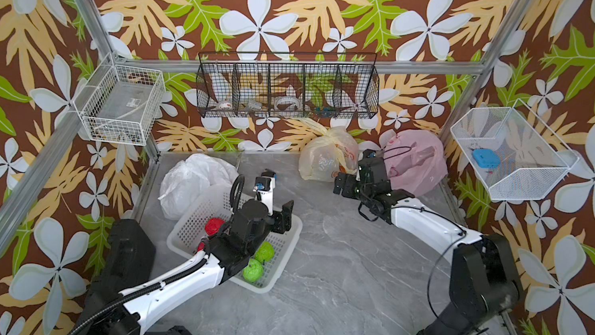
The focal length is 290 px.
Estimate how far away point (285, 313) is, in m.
0.837
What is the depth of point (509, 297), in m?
0.474
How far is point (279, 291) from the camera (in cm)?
87.0
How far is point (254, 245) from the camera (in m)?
0.640
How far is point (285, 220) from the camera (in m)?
0.731
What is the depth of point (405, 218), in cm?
61.3
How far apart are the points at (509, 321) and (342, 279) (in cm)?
50.1
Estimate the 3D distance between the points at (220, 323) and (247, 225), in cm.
39.9
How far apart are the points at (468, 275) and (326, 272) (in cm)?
48.5
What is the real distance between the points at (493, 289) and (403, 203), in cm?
22.2
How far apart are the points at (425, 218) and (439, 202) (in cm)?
60.2
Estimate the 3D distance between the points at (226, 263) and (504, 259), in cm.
47.8
